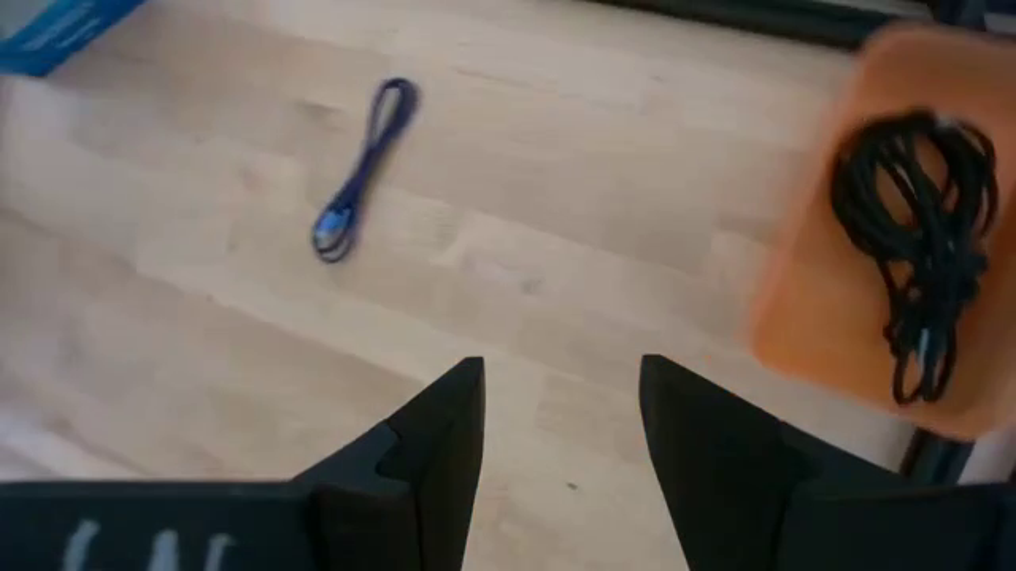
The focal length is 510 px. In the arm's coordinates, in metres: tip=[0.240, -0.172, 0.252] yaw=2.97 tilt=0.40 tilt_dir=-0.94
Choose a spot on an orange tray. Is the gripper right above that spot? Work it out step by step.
Orange tray: at (929, 65)
Spot straight below the gripper: (634, 283)
Gap right in the picture ~ 0.157 m
Gap up in the picture ~ 0.127 m
Picture right, in the arm's axes = (cos(yaw), sin(yaw)) = (cos(2.97), sin(2.97)) = (-0.985, 0.171)
Picture up, in the arm's axes = (-sin(yaw), cos(yaw)) = (-0.171, -0.985)
Move = gap right * picture right + gap up * picture up = 0.157 * (-0.985, 0.171) + 0.127 * (-0.171, -0.985) = (-0.176, -0.098) m
Goal = tip + move = (0.240, -0.172) + (-0.176, -0.098) = (0.064, -0.270) m
Length of the move = sqrt((-0.176)**2 + (-0.098)**2) = 0.201 m
Lined up (within 0.02 m)? 0.201 >= 0.02, so no
